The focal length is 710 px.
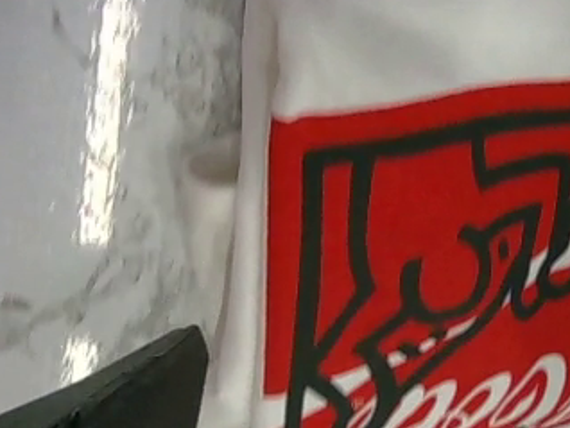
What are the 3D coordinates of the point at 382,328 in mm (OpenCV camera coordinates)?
(34, 40, 245)

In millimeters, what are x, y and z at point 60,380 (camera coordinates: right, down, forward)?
(-72, 54, 240)

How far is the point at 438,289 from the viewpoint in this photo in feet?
0.801

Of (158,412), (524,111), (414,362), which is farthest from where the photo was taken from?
(414,362)

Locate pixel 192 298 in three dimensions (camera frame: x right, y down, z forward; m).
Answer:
(-0.030, 0.029, 0.245)

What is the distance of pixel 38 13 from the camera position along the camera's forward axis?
0.176m

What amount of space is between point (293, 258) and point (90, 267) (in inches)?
2.36

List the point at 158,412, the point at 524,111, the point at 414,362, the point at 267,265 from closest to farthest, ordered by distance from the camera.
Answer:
the point at 158,412, the point at 267,265, the point at 524,111, the point at 414,362

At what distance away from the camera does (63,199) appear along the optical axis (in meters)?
0.205

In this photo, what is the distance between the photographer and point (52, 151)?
196mm

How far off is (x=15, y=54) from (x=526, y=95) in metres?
0.154

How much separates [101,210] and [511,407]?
19.0 centimetres

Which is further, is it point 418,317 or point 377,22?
point 418,317

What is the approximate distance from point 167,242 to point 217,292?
0.088 feet

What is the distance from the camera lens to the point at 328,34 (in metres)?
0.185

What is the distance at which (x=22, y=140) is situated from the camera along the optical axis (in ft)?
0.627

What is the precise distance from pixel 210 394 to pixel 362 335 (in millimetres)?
62

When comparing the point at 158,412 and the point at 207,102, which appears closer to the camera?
the point at 158,412

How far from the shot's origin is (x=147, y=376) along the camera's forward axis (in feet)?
0.395

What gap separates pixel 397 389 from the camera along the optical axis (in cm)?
26.7

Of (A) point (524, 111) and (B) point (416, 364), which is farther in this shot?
(B) point (416, 364)

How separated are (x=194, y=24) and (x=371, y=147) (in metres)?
0.059

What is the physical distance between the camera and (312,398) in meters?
0.251
